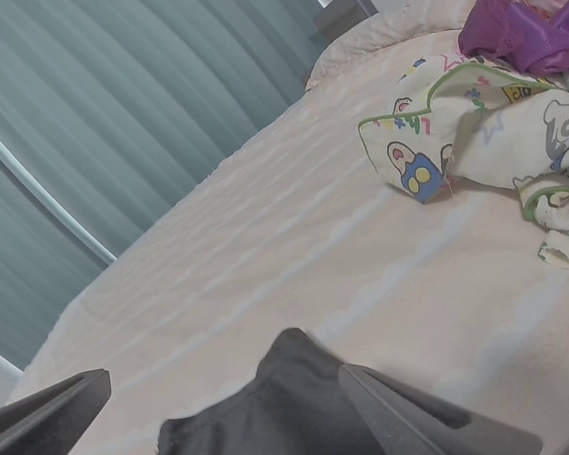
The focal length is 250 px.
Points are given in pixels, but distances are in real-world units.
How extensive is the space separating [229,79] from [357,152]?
110.0cm

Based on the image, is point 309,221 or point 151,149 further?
point 151,149

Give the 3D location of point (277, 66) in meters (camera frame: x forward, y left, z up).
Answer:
(1.230, 0.000, 0.837)

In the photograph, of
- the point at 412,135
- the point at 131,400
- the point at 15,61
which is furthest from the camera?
the point at 15,61

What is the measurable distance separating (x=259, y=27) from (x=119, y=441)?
1.567 m

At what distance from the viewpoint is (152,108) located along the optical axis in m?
1.057

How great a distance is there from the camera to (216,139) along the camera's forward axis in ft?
3.991

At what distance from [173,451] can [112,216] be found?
1.333 m

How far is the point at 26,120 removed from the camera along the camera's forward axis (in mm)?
805

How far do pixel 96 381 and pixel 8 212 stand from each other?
168.8cm

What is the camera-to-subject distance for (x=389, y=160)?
19.7 centimetres

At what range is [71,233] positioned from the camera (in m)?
1.079

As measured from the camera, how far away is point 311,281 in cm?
20.6

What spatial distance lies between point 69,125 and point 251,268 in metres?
1.313

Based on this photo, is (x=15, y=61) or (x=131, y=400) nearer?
(x=131, y=400)

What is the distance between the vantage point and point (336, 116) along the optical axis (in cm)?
48.8

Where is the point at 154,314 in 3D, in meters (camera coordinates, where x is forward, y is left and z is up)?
(0.317, 0.181, -0.126)

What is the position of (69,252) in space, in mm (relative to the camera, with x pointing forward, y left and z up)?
(1102, 1204, -127)

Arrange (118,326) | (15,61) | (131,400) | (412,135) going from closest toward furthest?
1. (412,135)
2. (131,400)
3. (118,326)
4. (15,61)

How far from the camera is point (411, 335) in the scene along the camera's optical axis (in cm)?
13.0

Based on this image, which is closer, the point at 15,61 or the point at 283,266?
the point at 283,266

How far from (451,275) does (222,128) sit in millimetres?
1257

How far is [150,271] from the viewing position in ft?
1.584
